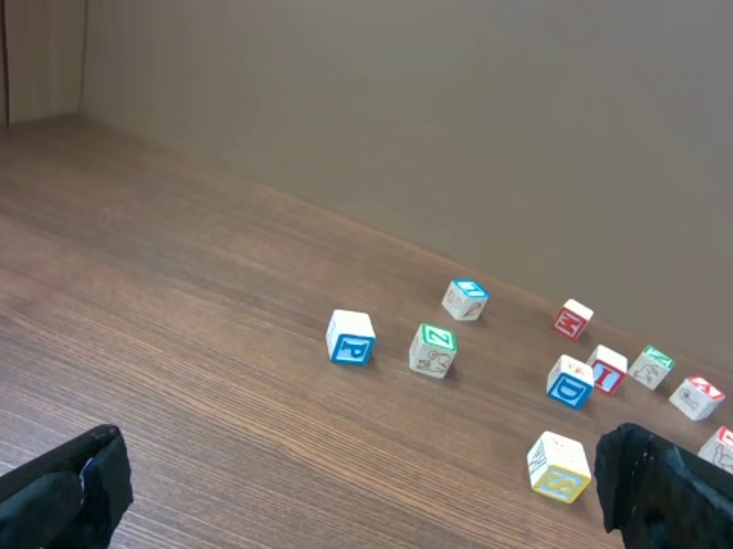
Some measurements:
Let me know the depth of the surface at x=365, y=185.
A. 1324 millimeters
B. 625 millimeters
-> B
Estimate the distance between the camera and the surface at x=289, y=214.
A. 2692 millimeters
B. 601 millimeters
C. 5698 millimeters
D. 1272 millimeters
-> B
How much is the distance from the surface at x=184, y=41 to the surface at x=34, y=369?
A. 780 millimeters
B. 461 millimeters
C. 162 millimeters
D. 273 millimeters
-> B
